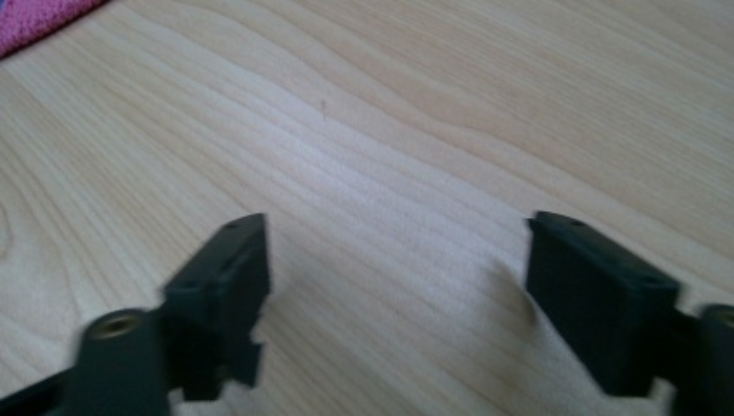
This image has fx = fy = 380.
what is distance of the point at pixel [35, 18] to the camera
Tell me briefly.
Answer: The depth is 154 mm.
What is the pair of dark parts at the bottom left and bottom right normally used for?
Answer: Gripping and picking up objects
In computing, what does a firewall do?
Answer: It monitors network traffic and blocks connections that its rules don't allow.
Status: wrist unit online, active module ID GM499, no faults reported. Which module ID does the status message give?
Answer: GM499
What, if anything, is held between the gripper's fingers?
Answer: Nothing
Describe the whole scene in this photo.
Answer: A pale surface with a wood-grain pattern fills most of the view. Two dark, blurry gripper fingers reach in from the lower left and lower right, with open space between them. A bit of pink, textured material shows in the top left corner.
